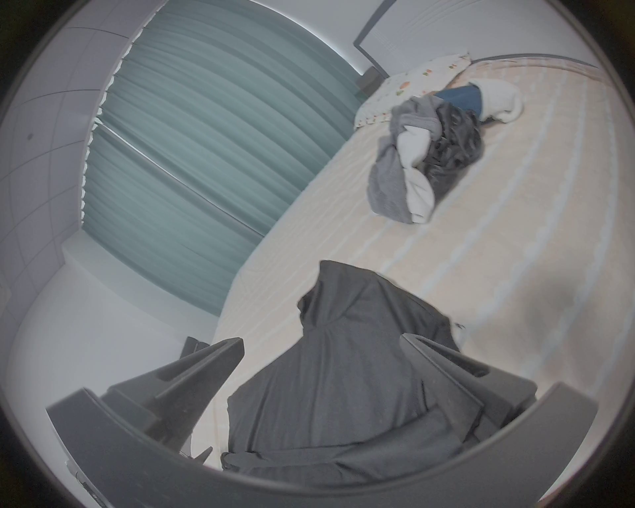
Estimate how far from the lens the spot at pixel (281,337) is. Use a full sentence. In camera coordinates, the spot at pixel (281,337) has a depth of 396 mm.
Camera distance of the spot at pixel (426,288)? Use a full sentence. From where the picture was taken, the spot at pixel (426,288) is about 200 mm away.
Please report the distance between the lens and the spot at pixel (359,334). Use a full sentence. In camera coordinates, the spot at pixel (359,334) has a depth of 238 mm.
